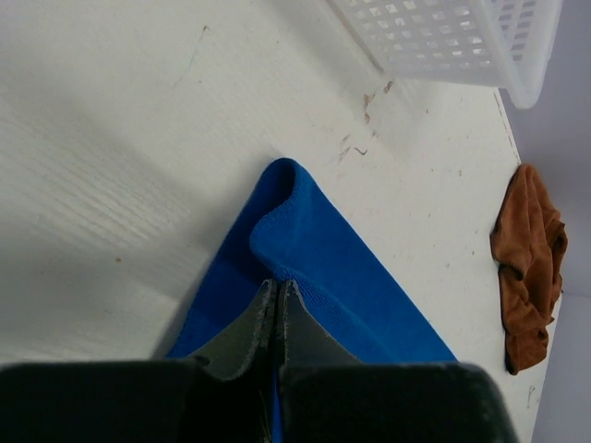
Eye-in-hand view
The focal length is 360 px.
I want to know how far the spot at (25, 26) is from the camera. 0.136 m.
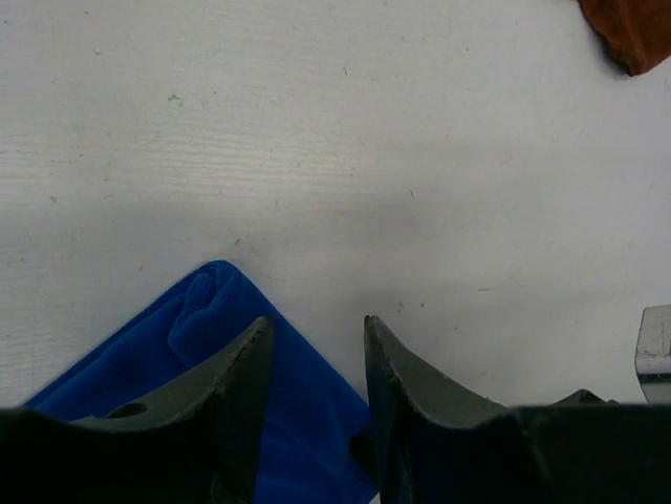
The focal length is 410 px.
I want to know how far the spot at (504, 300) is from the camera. 0.272 m.
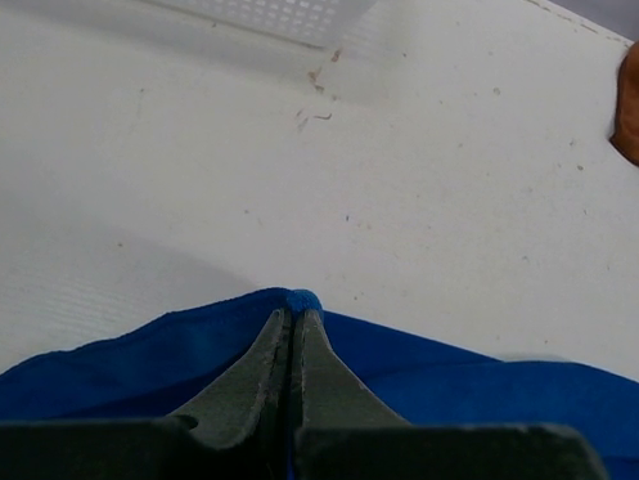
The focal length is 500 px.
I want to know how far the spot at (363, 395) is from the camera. 0.086 m.
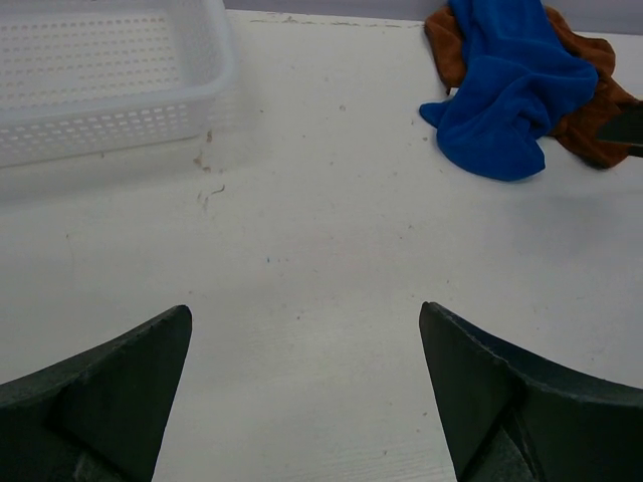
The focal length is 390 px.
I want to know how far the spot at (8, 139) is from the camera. 0.312 m.
